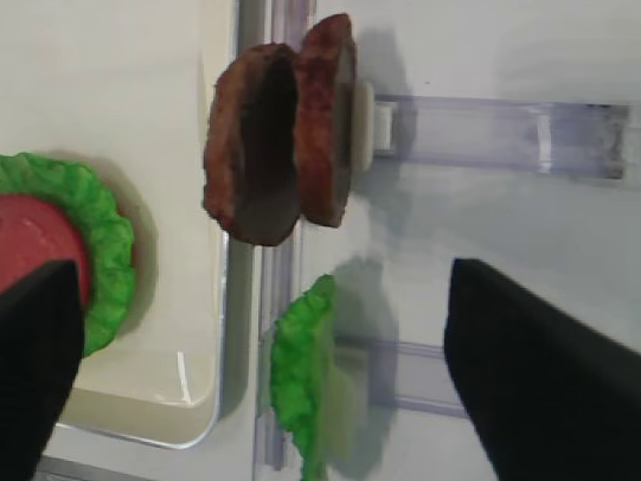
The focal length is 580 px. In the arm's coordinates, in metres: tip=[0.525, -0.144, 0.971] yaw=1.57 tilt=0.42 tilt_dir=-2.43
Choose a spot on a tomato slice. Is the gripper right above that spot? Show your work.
Tomato slice: at (10, 235)
Spot straight below the gripper: (342, 221)
Error right in the image ≈ -0.182 m
Error up in the image ≈ -0.018 m
Image right, in the arm's axes = (cos(yaw), sin(yaw)) = (cos(1.57), sin(1.57)) = (0.001, 1.000)
Image up, in the arm's axes = (-sin(yaw), cos(yaw)) = (-1.000, 0.001)
Move = error right · image right + error up · image up = -0.182 · (0.001, 1.000) + (-0.018) · (-1.000, 0.001) = (0.018, -0.182) m
Goal = tip + move = (0.525, -0.144) + (0.018, -0.182) = (0.543, -0.326) m
Length of the move = √(0.018² + (-0.182)²) = 0.183 m
Lined up (within 0.02 m)? 0.183 ≥ 0.02, so no
